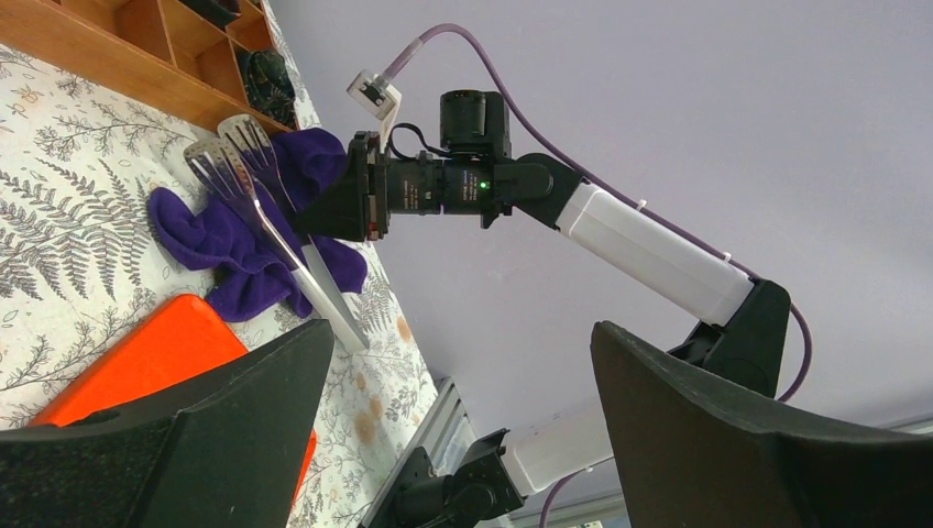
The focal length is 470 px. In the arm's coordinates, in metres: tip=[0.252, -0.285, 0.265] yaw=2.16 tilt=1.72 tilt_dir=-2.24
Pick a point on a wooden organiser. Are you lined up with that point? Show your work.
Wooden organiser: pixel (163, 44)
Where the gripper would land if it went straight down: left of the picture
Gap right in the picture ~ -0.164 m (measured in the arm's xy plane; from this camera angle, the point appears right of the landing spot)
Gap up in the picture ~ 0.313 m
Picture right, in the arm's axes = (cos(yaw), sin(yaw)) = (cos(2.16), sin(2.16)) = (-0.556, 0.831)
Picture up, in the arm's axes = (-sin(yaw), cos(yaw)) = (-0.831, -0.556)
Move = gap right * picture right + gap up * picture up = -0.164 * (-0.556, 0.831) + 0.313 * (-0.831, -0.556) = (-0.169, -0.310) m
Target = tip + move = (0.252, -0.285) + (-0.169, -0.310) = (0.083, -0.595) m
Distance to move = sqrt((-0.169)**2 + (-0.310)**2) = 0.353 m
Lined up (within 0.02 m)? 0.353 >= 0.02, so no
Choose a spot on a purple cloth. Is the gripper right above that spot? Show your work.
Purple cloth: pixel (208, 241)
Where the gripper would land if it went straight down: left of the picture
Gap right in the picture ~ -0.018 m (measured in the arm's xy plane; from this camera angle, the point appears right of the landing spot)
Gap up in the picture ~ 0.226 m
Picture right, in the arm's axes = (cos(yaw), sin(yaw)) = (cos(2.16), sin(2.16)) = (-0.556, 0.831)
Picture up, in the arm's axes = (-sin(yaw), cos(yaw)) = (-0.831, -0.556)
Move = gap right * picture right + gap up * picture up = -0.018 * (-0.556, 0.831) + 0.226 * (-0.831, -0.556) = (-0.178, -0.141) m
Target = tip + move = (0.252, -0.285) + (-0.178, -0.141) = (0.074, -0.426) m
Distance to move = sqrt((-0.178)**2 + (-0.141)**2) = 0.227 m
Lined up (within 0.02 m)? 0.227 >= 0.02, so no
